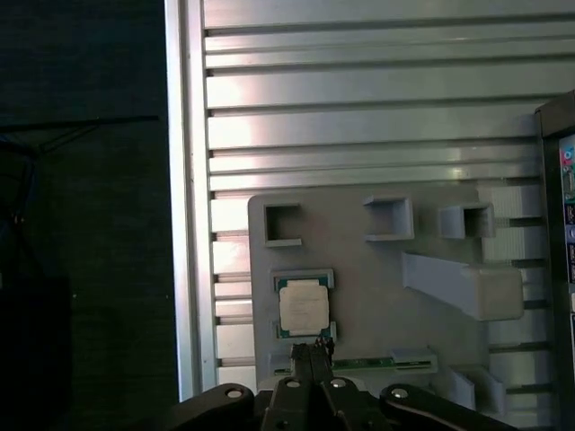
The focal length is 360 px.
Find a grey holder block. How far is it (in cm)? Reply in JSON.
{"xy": [486, 292], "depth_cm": 19.2}
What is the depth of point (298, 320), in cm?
31.5
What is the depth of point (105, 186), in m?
1.16
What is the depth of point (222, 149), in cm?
34.3
